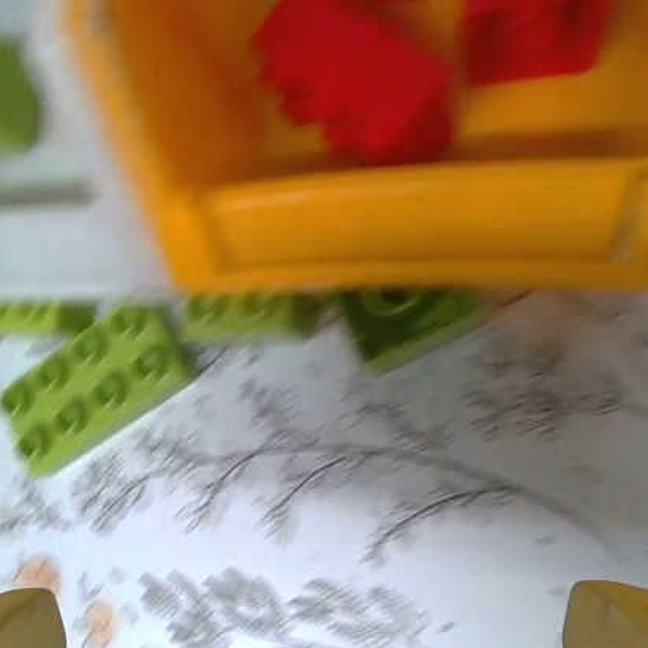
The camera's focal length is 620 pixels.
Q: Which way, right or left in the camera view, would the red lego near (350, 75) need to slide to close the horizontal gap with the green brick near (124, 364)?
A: left
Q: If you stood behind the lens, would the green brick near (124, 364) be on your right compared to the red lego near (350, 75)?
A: no
